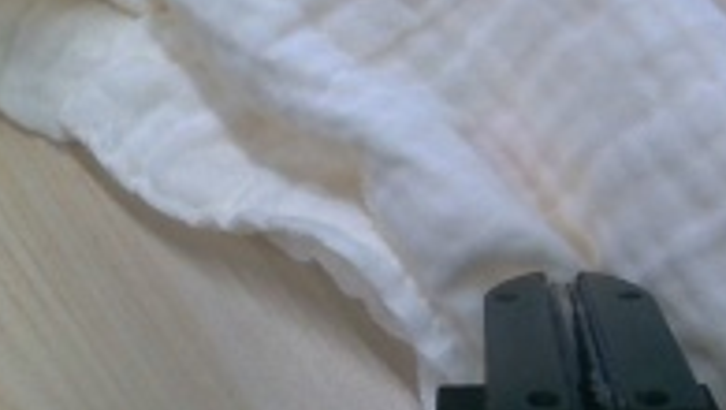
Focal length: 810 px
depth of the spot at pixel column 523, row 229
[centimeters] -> Approximately 9.9 centimeters.
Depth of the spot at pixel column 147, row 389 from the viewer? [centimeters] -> Approximately 13.0 centimeters.
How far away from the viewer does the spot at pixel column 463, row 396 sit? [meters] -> Approximately 0.082 meters.
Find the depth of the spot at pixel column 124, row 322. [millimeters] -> Approximately 138 millimeters.
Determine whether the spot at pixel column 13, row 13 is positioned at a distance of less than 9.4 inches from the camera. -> Yes.
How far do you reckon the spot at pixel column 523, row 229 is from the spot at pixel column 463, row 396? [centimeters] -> Approximately 2.6 centimeters.
